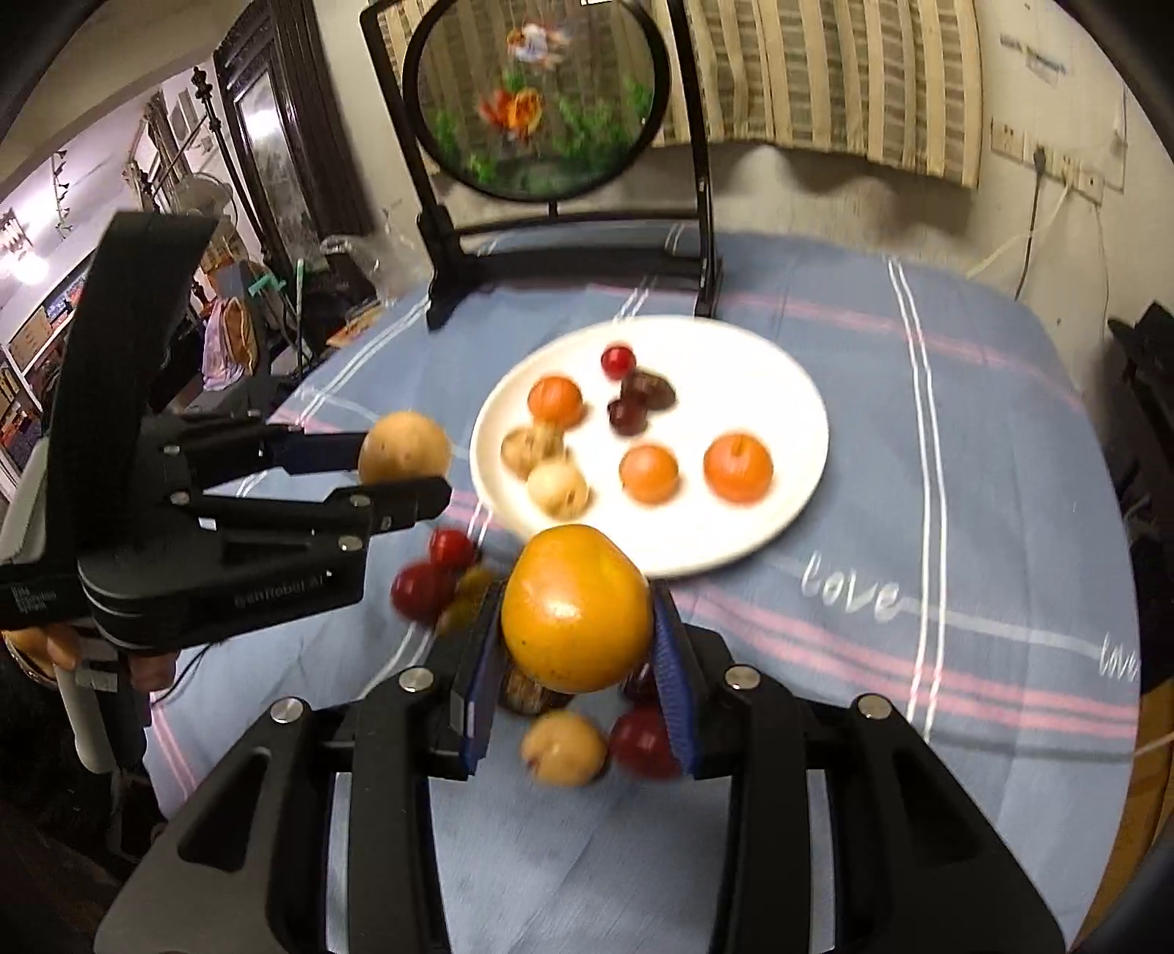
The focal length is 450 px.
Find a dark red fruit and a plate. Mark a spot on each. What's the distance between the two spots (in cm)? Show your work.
Dark red fruit: at (450, 548), depth ≈ 28.2 cm
Plate: at (735, 379), depth ≈ 34.6 cm
Difference in the image plane ≈ 24.5 cm
Depth difference = 34.6 - 28.2 = 6.4 cm
Distance = sqrt(difference in the image plane^2 + depth difference^2) = sqrt(24.5^2 + 6.4^2) = 25.3 cm
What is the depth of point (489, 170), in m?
0.420
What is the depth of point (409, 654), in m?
0.263
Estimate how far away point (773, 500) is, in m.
0.266
